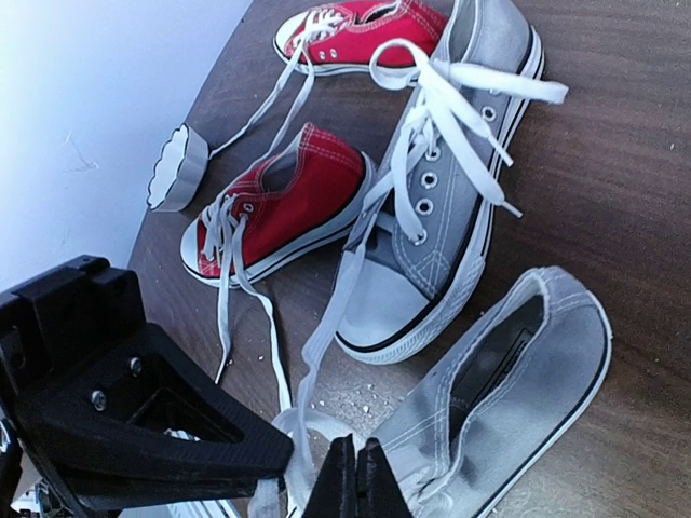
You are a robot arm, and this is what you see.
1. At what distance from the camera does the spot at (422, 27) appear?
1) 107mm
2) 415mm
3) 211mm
3
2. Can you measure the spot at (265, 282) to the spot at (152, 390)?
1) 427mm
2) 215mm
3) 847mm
2
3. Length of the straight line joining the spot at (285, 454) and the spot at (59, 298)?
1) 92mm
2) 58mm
1
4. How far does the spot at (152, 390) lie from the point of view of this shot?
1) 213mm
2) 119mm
2
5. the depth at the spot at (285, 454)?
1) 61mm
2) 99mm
2
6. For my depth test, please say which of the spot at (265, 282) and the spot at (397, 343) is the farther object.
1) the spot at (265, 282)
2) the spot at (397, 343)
1
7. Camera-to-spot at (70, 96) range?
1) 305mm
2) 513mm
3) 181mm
2
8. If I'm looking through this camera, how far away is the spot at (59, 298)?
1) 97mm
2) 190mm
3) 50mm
1
